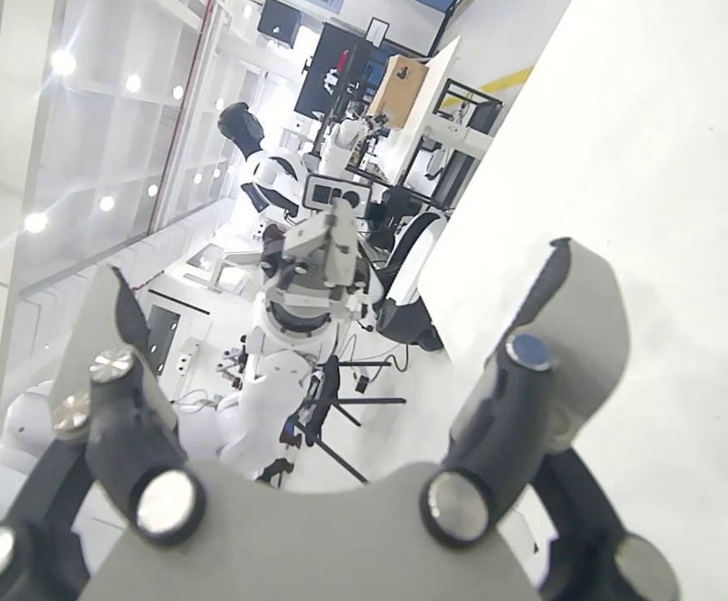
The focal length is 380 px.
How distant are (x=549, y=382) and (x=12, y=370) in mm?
5467

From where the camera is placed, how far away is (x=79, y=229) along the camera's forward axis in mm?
4110

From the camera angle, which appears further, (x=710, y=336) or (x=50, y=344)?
(x=50, y=344)

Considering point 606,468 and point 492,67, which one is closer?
point 606,468

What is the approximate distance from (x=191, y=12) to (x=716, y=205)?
18.824 feet

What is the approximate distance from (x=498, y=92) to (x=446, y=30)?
2.937 metres

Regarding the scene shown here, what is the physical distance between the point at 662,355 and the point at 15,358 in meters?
5.357

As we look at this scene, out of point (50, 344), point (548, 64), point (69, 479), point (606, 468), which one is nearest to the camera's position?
point (69, 479)

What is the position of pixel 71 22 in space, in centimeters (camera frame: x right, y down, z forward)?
(-275.1, -260.8, 296.3)

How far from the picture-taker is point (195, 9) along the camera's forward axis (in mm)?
4141

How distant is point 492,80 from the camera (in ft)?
8.683

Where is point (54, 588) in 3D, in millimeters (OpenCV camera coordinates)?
(-50, 45, 66)

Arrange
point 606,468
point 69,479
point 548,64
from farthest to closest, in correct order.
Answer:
1. point 548,64
2. point 606,468
3. point 69,479

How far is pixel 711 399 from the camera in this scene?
21.3 cm

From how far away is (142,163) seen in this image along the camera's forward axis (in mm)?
4485

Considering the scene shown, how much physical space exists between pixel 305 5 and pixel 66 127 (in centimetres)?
296.6

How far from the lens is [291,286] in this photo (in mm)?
290

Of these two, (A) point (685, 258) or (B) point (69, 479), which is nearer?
(B) point (69, 479)

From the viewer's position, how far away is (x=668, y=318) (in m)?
0.244

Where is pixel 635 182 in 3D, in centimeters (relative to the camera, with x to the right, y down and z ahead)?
(21.1, -9.5, 29.0)

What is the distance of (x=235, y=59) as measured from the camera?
476.0cm

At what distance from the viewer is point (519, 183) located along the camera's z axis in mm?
456

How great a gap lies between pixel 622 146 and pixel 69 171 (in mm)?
4940
